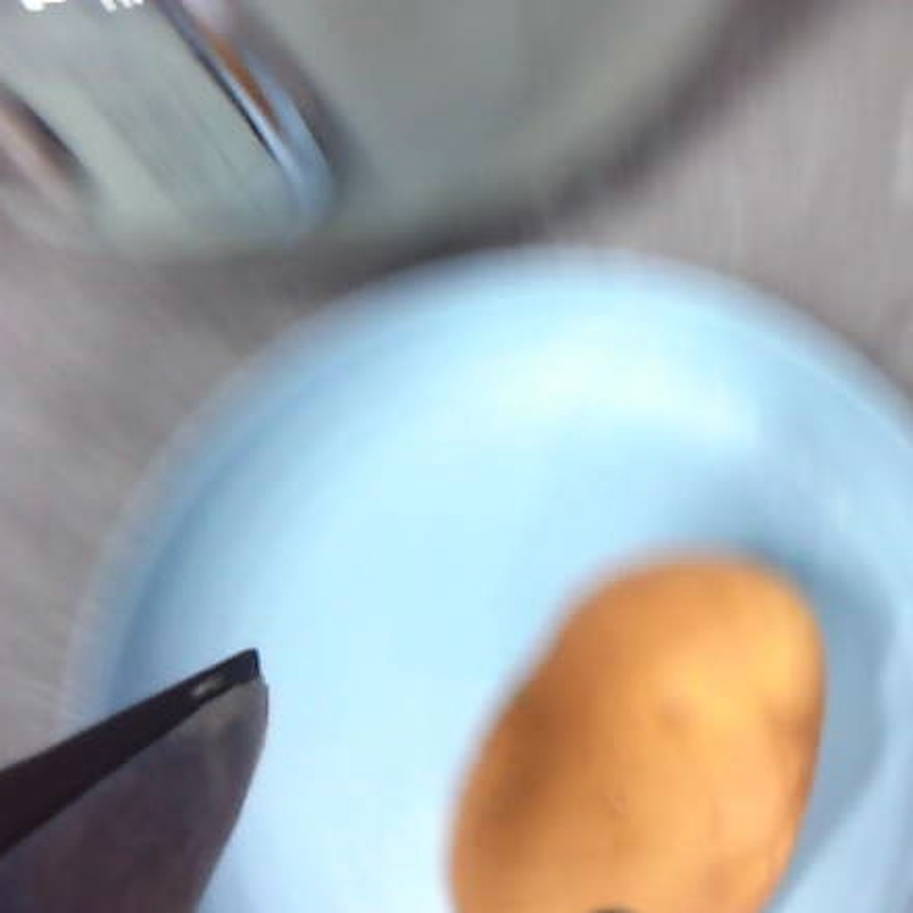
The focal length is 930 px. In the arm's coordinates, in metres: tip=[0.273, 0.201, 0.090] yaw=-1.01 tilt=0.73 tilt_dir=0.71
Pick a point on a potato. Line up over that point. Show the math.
Potato: pixel (638, 787)
Where the gripper would land: (612, 696)
Error right in the image ≈ 0.004 m
Error up in the image ≈ -0.014 m
Image right, in the arm's axes = (cos(yaw), sin(yaw)) = (cos(-1.01), sin(-1.01)) = (0.532, -0.847)
Image up, in the arm's axes = (-sin(yaw), cos(yaw)) = (0.847, 0.532)
Move = error right × image right + error up × image up = 0.004 × (0.532, -0.847) + (-0.014) × (0.847, 0.532) = (-0.010, -0.011) m
Target = tip + move = (0.273, 0.201) + (-0.010, -0.011) = (0.263, 0.190) m
Distance to move = √((-0.010)² + (-0.011)²) = 0.015 m
Lined up before moving (within 0.02 m)? 0.015 < 0.02, so yes
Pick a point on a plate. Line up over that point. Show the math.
Plate: pixel (494, 430)
Where the gripper would land: (612, 696)
Error right in the image ≈ -0.034 m
Error up in the image ≈ 0.071 m
Image right, in the arm's axes = (cos(yaw), sin(yaw)) = (cos(-1.01), sin(-1.01)) = (0.532, -0.847)
Image up, in the arm's axes = (-sin(yaw), cos(yaw)) = (0.847, 0.532)
Move = error right × image right + error up × image up = -0.034 × (0.532, -0.847) + 0.071 × (0.847, 0.532) = (0.042, 0.067) m
Target = tip + move = (0.273, 0.201) + (0.042, 0.067) = (0.315, 0.268) m
Distance to move = √(0.042² + 0.067²) = 0.079 m
Lined up before moving (within 0.02 m)? 0.079 ≥ 0.02, so no
